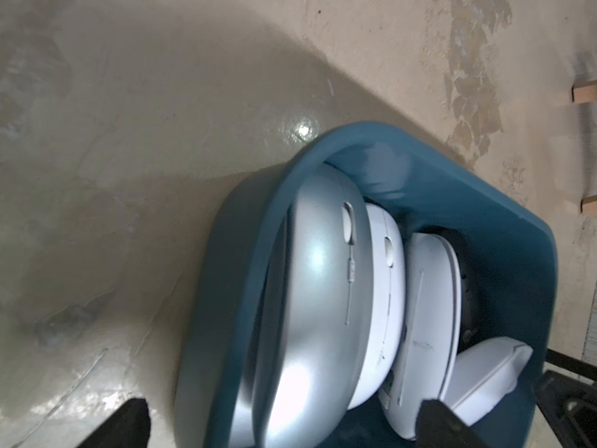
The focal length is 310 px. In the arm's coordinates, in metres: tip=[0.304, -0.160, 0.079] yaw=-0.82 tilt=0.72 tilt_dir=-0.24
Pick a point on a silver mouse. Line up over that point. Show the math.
Silver mouse: pixel (314, 313)
Spot straight below the gripper: (264, 391)
Offset right in the picture ≈ 0.018 m
Offset up in the picture ≈ 0.023 m
Picture right, in the arm's axes = (cos(yaw), sin(yaw)) = (cos(-0.82), sin(-0.82)) = (0.682, -0.731)
Picture up, in the arm's axes = (-sin(yaw), cos(yaw)) = (0.731, 0.682)
Move = offset right × picture right + offset up × picture up = 0.018 × (0.682, -0.731) + 0.023 × (0.731, 0.682) = (0.029, 0.003) m
Target = tip + move = (0.304, -0.160) + (0.029, 0.003) = (0.333, -0.157) m
Length of the move = √(0.029² + 0.003²) = 0.029 m
Lined up before moving (within 0.02 m)? 0.029 ≥ 0.02, so no
